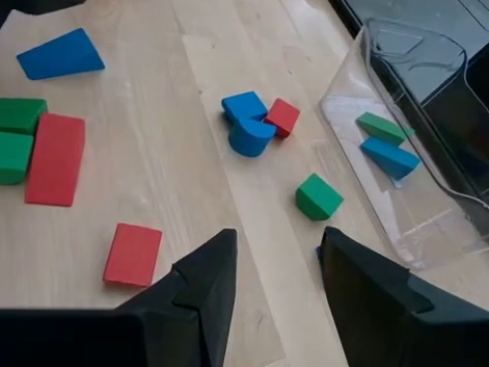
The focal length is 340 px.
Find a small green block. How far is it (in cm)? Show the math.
Pixel: (319, 195)
Endpoints: (302, 184), (332, 215)
Span in pixels = sqrt((332 - 302)**2 + (215 - 184)**2) = 43 px
True span ~ 3.9 cm
Depth = focal length * true span / span in pixels = 340 * 3.9 / 43 = 30.8 cm
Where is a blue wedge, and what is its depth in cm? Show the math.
Pixel: (61, 53)
Endpoints: (26, 76), (95, 46)
Span in pixels = sqrt((95 - 26)**2 + (76 - 46)**2) = 75 px
True span ~ 6.2 cm
Depth = focal length * true span / span in pixels = 340 * 6.2 / 75 = 28.1 cm
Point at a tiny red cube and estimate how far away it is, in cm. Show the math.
Pixel: (281, 116)
Endpoints: (268, 110), (294, 127)
Span in pixels = sqrt((294 - 268)**2 + (127 - 110)**2) = 31 px
True span ~ 3.2 cm
Depth = focal length * true span / span in pixels = 340 * 3.2 / 31 = 35.1 cm
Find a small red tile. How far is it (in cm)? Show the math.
Pixel: (133, 252)
Endpoints: (126, 285), (139, 225)
Span in pixels = sqrt((139 - 126)**2 + (285 - 225)**2) = 61 px
True span ~ 4.0 cm
Depth = focal length * true span / span in pixels = 340 * 4.0 / 61 = 22.3 cm
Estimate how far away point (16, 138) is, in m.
0.23
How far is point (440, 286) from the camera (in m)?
0.33
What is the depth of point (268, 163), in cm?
33.3
